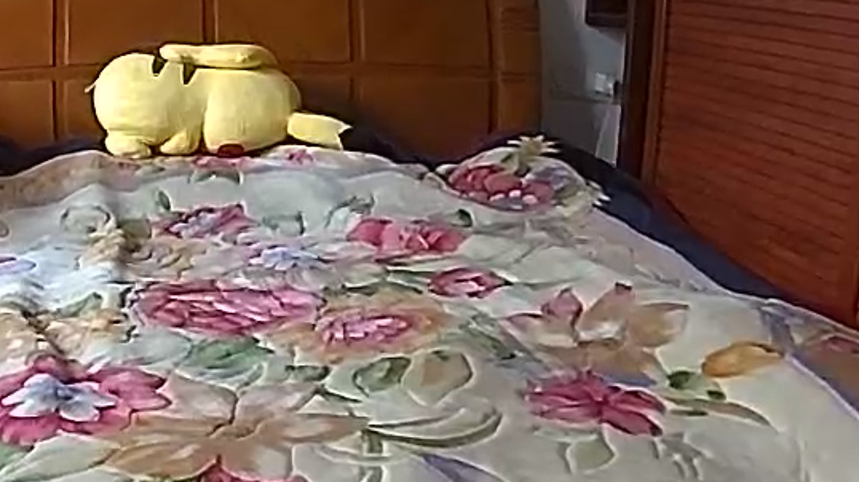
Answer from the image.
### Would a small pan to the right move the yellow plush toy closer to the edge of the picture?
Yes

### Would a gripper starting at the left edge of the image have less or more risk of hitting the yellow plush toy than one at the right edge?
More

